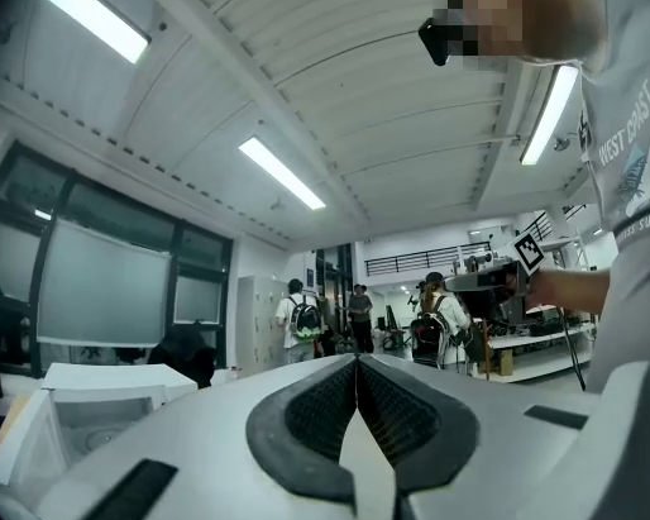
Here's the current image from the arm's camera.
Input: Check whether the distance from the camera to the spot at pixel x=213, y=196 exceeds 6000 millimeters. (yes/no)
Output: No.
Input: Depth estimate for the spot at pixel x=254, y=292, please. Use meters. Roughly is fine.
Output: Roughly 2.90 meters.
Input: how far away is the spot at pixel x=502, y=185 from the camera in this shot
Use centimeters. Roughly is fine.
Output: Roughly 213 centimeters.
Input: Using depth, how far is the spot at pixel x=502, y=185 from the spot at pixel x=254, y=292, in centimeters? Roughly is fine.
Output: Roughly 429 centimeters.
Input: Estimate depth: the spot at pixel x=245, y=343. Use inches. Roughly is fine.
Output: Roughly 108 inches.
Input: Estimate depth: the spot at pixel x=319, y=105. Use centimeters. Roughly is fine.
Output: Roughly 144 centimeters.
